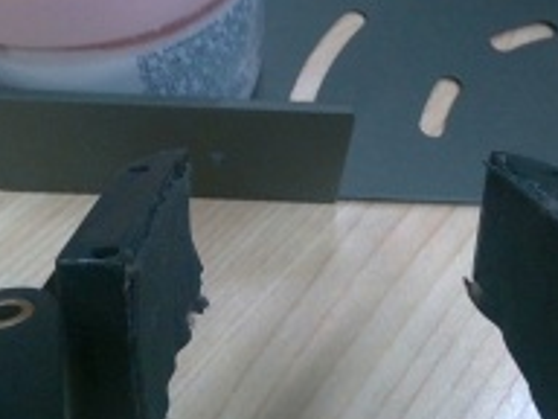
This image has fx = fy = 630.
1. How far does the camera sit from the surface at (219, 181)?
168 mm.
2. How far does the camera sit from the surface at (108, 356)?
75 mm.
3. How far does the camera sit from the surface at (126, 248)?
74 mm.
